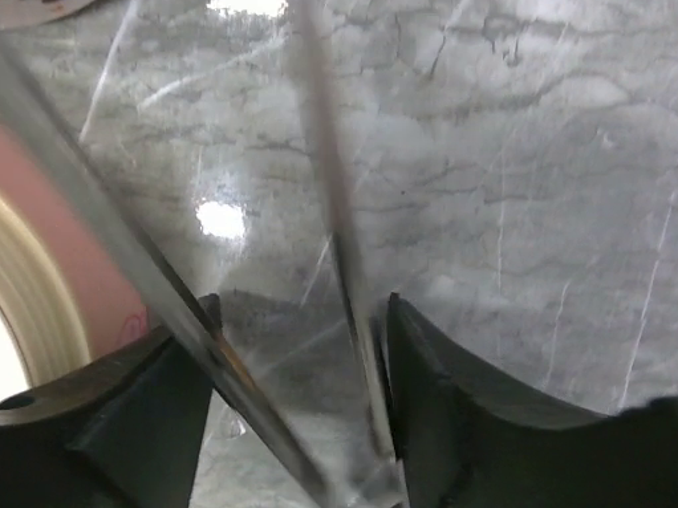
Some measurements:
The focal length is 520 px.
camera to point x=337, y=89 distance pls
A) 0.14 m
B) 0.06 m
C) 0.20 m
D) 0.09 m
A
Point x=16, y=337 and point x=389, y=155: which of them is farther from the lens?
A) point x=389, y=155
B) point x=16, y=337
A
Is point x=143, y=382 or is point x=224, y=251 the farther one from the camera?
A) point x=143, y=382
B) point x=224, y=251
B
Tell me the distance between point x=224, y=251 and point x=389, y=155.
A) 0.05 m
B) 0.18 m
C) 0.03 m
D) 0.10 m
A
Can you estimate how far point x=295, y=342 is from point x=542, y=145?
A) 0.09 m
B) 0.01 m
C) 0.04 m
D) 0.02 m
A
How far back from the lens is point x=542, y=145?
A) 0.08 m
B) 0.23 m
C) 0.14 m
C
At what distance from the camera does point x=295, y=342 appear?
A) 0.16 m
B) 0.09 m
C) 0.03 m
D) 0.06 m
A
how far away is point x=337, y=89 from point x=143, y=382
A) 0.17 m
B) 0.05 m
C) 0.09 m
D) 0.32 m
C
